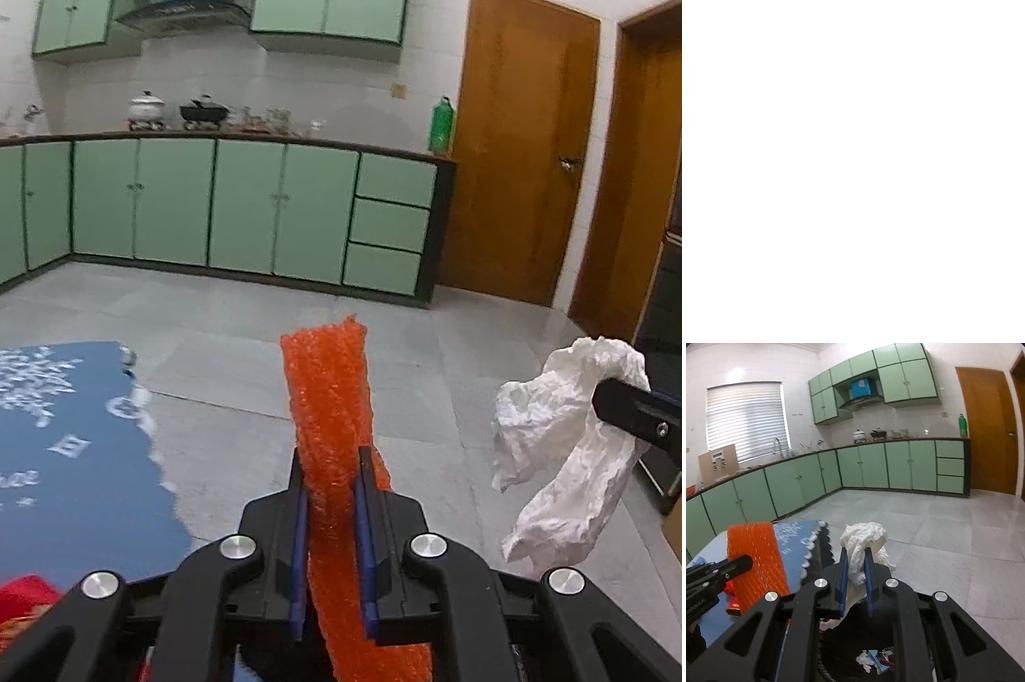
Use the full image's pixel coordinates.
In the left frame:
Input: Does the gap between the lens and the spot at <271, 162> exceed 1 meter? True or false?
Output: True.
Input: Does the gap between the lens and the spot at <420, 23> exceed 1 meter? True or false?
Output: True.
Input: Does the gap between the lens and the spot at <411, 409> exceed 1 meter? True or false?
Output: True.
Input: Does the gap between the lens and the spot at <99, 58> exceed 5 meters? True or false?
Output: False.
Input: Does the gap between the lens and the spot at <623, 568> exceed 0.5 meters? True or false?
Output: True.
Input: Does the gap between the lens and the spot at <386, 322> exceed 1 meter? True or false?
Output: True.
